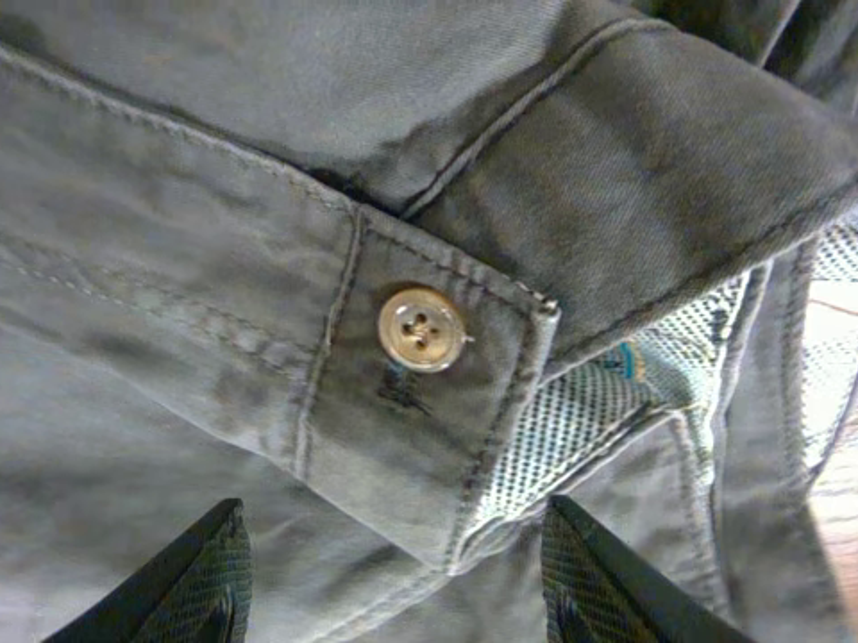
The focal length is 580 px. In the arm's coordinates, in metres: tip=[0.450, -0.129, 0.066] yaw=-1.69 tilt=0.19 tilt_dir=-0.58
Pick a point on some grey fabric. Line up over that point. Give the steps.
Grey fabric: pixel (151, 184)
Where the gripper would land: (388, 475)
Offset right in the picture ≈ -0.041 m
Offset up in the picture ≈ 0.053 m
Picture right, in the arm's axes = (cos(yaw), sin(yaw)) = (cos(-1.69), sin(-1.69)) = (-0.119, -0.993)
Picture up, in the arm's axes = (-sin(yaw), cos(yaw)) = (0.993, -0.119)
Move = offset right * picture right + offset up * picture up = -0.041 * (-0.119, -0.993) + 0.053 * (0.993, -0.119) = (0.058, 0.034) m
Target = tip + move = (0.450, -0.129) + (0.058, 0.034) = (0.508, -0.095) m
Distance to move = sqrt(0.058^2 + 0.034^2) = 0.067 m
Already lined up (within 0.02 m)? 0.067 >= 0.02, so no
